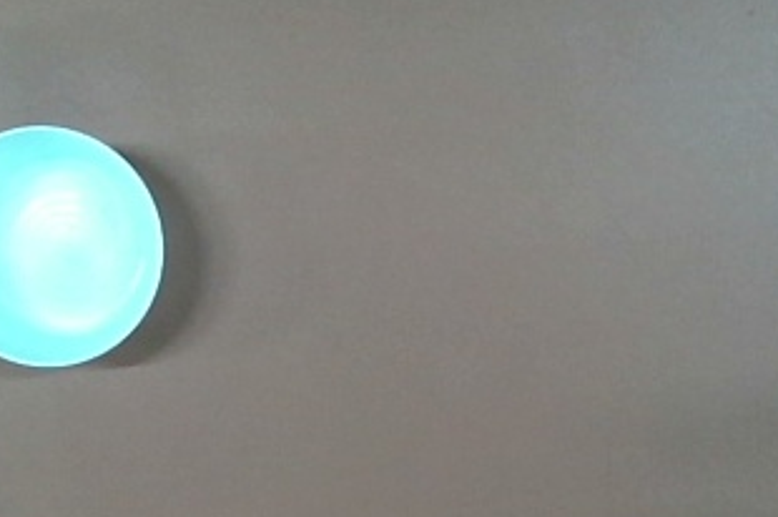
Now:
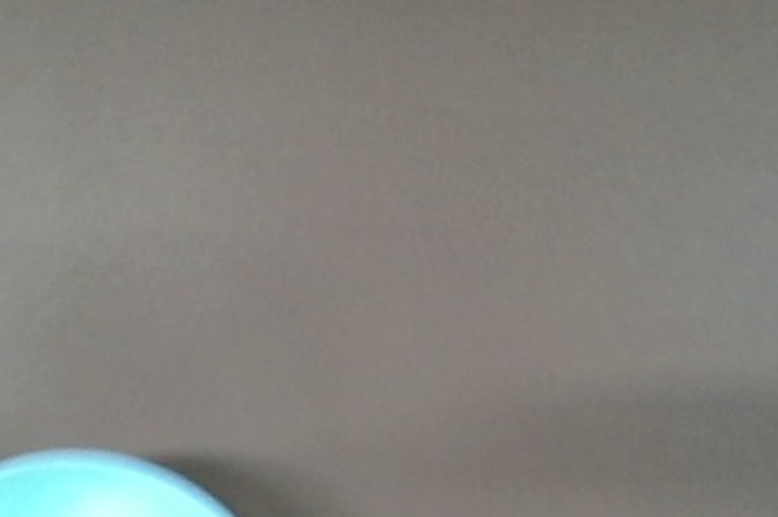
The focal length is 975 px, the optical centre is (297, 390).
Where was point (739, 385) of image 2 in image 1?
[405, 85]
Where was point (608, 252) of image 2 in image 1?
[325, 13]
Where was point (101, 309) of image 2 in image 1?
[38, 69]
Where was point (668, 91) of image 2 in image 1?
out of view
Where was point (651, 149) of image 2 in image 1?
out of view
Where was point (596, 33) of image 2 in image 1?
out of view
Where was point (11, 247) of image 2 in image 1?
out of view
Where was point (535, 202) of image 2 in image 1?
out of view
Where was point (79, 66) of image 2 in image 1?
out of view
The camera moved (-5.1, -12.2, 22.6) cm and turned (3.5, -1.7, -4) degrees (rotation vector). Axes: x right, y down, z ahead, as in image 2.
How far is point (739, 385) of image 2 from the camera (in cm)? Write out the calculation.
Same point in image 1: (405, 85)
Lens distortion: small
Without the rotation = (405, 85) rotated by (-3.5, 1.7, 4) degrees = (451, 157)
Disparity in x = 451 − 739 = -288 px
Pixels from centre = 451 − 297 = 154 px
Depth = (focal length × move right − pixels from centre × move ahead) / disparity = (975 × (-5.1) − 154 × 22.6) / (-288) = (-4972.5 − 3480.4) / (-288) = -8452.9 / (-288) = 29.4 cm
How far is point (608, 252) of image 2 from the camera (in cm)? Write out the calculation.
Same point in image 1: (325, 13)
Lens distortion: small
Without the rotation = (325, 13) rotated by (-3.5, 1.7, 4) degrees = (377, 83)
Disparity in x = 377 − 608 = -231 px
Pixels from centre = 377 − 297 = 80 px
Depth = (focal length × move right − pixels from centre × move ahead) / disparity = (975 × (-5.1) − 80 × 22.6) / (-231) = (-4972.5 − 1808) / (-231) = -6780.5 / (-231) = 29.4 cm
